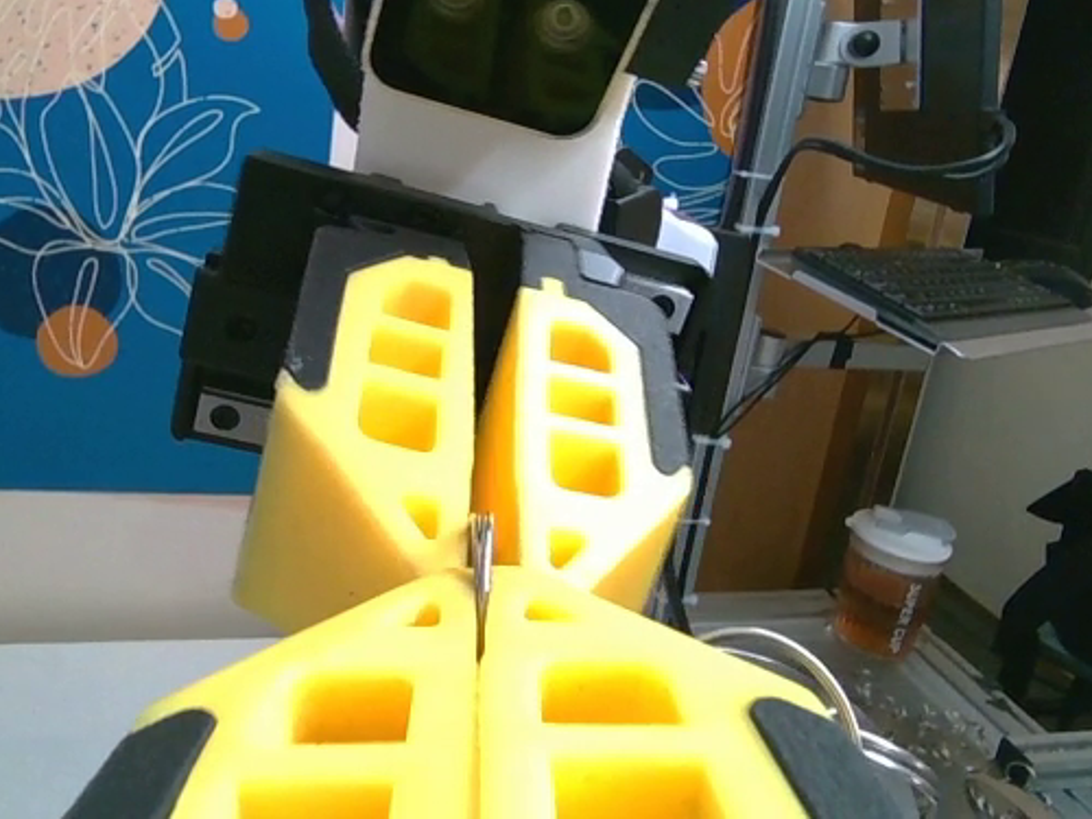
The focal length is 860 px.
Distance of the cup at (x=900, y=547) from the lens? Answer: 0.818 m
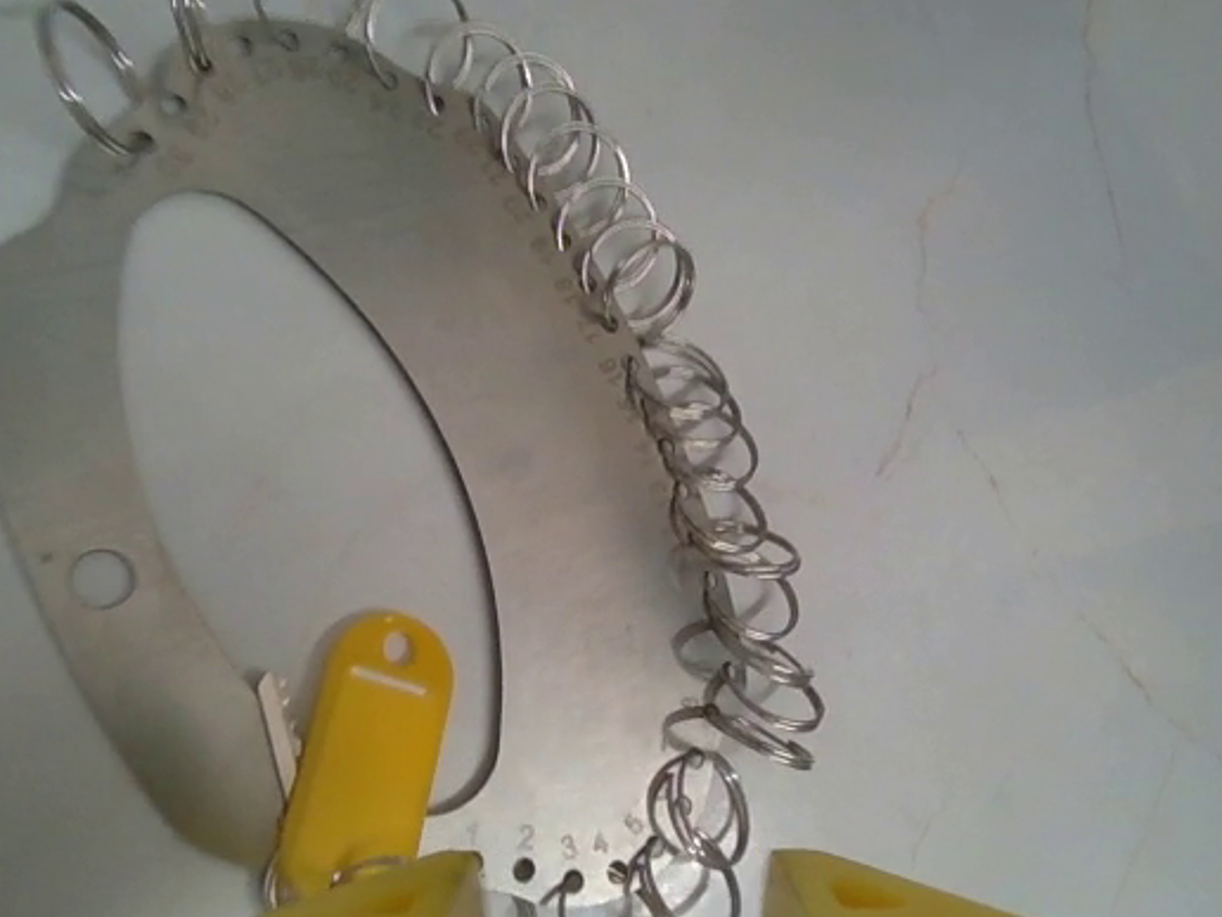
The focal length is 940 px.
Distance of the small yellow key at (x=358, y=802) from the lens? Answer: 0.150 m
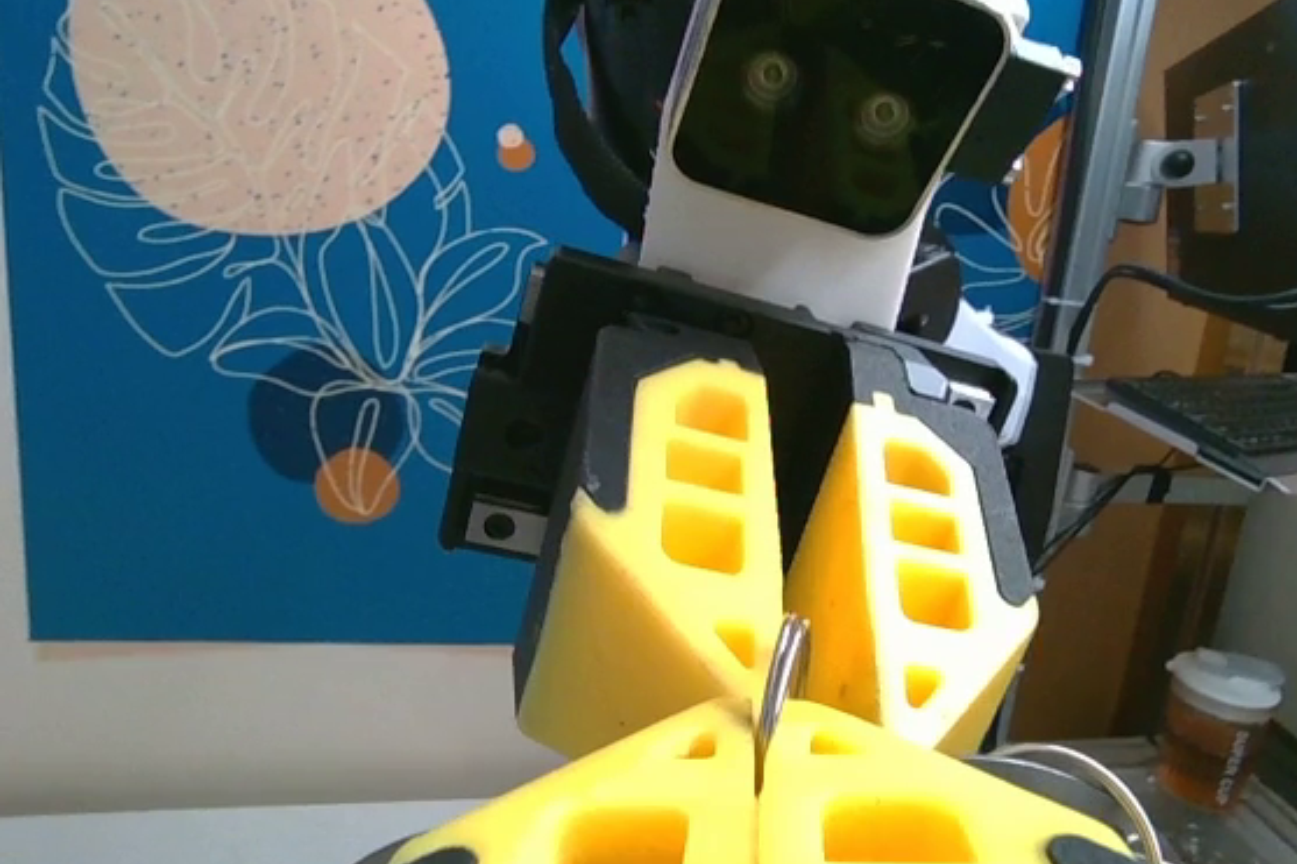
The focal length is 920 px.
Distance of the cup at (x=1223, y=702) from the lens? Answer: 0.822 m
